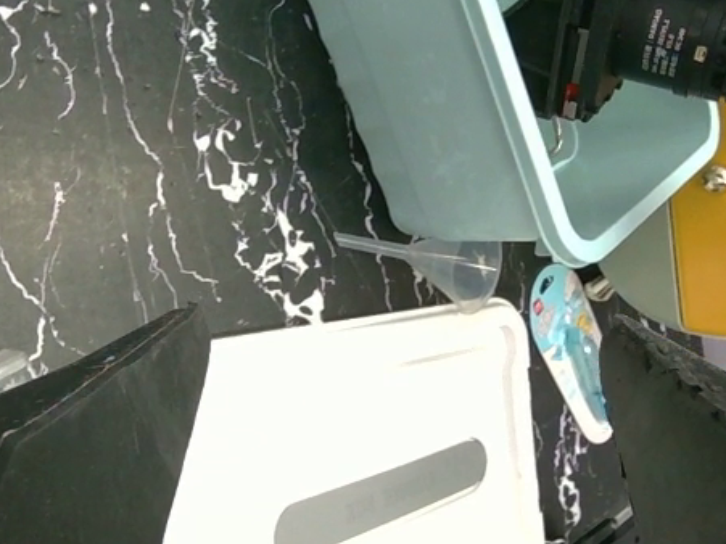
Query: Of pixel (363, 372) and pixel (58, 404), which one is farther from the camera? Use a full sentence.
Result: Between pixel (363, 372) and pixel (58, 404), the one that lies farther from the camera is pixel (363, 372).
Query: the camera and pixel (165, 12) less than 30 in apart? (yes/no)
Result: Yes.
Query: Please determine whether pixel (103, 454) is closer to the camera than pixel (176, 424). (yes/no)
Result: Yes.
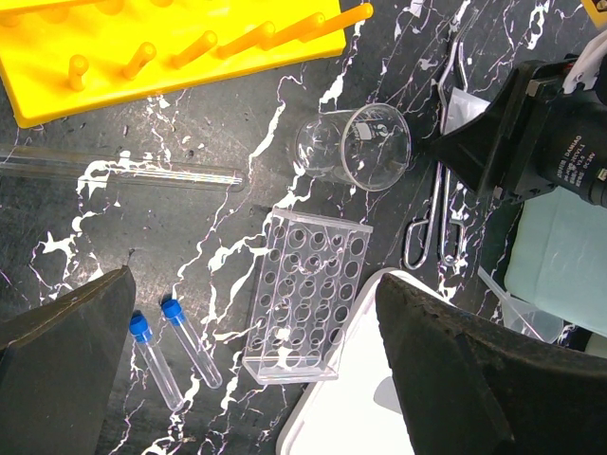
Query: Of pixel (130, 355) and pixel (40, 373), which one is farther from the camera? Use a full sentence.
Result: Between pixel (130, 355) and pixel (40, 373), the one that lies farther from the camera is pixel (130, 355).
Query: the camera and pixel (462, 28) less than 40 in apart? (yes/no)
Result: Yes.
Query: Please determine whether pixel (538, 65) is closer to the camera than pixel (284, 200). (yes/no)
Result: Yes.
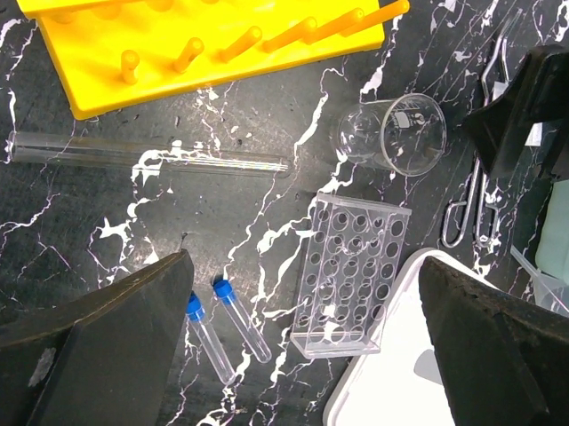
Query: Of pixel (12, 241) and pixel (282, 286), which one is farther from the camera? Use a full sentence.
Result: Between pixel (12, 241) and pixel (282, 286), the one that lies farther from the camera is pixel (282, 286).
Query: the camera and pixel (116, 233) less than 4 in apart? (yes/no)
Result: No.
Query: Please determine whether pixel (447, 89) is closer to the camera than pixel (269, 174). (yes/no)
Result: No.
